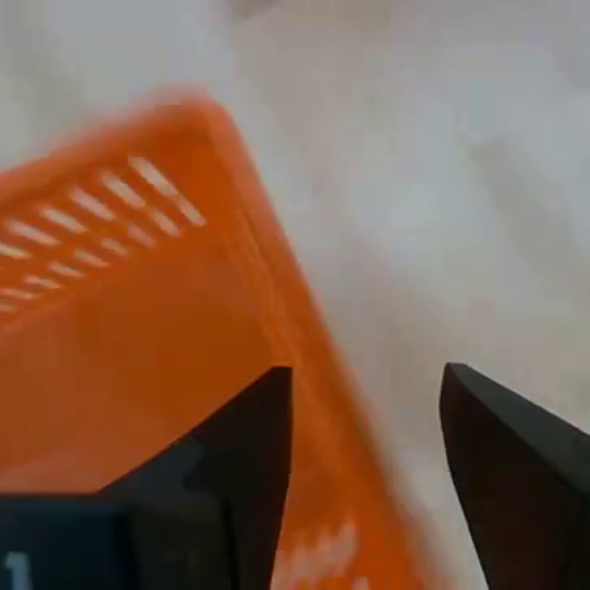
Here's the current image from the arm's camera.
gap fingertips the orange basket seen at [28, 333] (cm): 10.8
